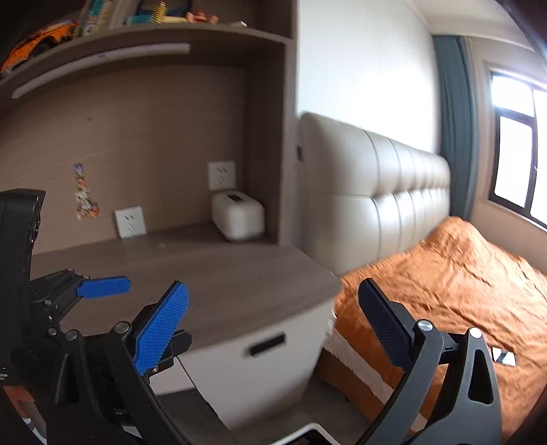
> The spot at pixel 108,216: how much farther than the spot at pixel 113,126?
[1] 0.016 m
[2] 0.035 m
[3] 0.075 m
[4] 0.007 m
3
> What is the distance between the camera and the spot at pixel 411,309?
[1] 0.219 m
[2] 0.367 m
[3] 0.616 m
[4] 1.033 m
3
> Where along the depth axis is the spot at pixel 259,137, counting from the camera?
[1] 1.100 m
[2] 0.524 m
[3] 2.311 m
2
